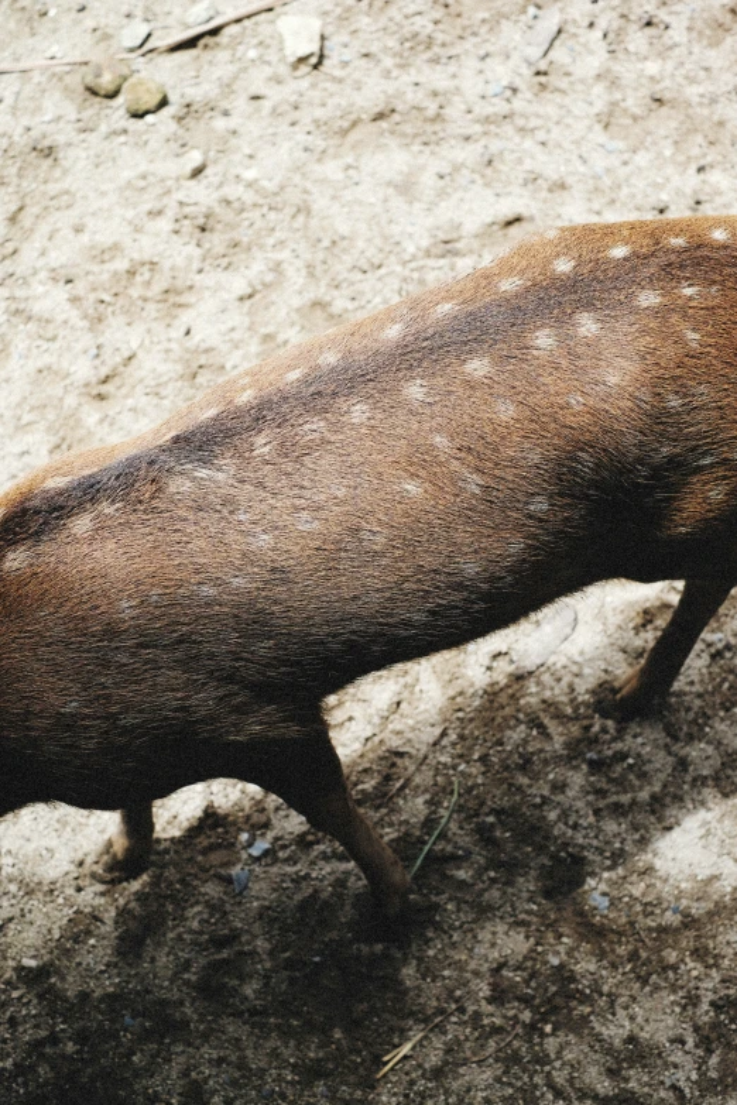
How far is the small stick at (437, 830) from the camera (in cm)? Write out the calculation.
Edge pixels: (459, 782), (411, 879)
Real span: about 32.8 cm
Span in pixels = sqrt((459 - 411)^2 + (879 - 782)^2) = 108 px
Focal length: about 1110 px
Distance = focal length * real span / span in pixels = 1110 * 32.8 / 108 = 337.1 cm
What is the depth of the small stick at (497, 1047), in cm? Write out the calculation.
Edge pixels: (464, 1066), (521, 1025)
Real span: about 19.2 cm
Span in pixels = sqrt((521 - 464)^2 + (1066 - 1025)^2) = 70 px
Distance = focal length * real span / span in pixels = 1110 * 19.2 / 70 = 304.5 cm
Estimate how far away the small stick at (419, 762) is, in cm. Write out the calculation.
Edge pixels: (448, 726), (384, 808)
Real span: about 32.5 cm
Span in pixels = sqrt((448 - 384)^2 + (808 - 726)^2) = 104 px
Distance = focal length * real span / span in pixels = 1110 * 32.5 / 104 = 346.9 cm
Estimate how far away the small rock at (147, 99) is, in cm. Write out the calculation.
Edge pixels: (121, 96), (168, 96)
Real span: about 18.6 cm
Span in pixels = 168 - 121 = 47 px
Distance = focal length * real span / span in pixels = 1110 * 18.6 / 47 = 439.3 cm
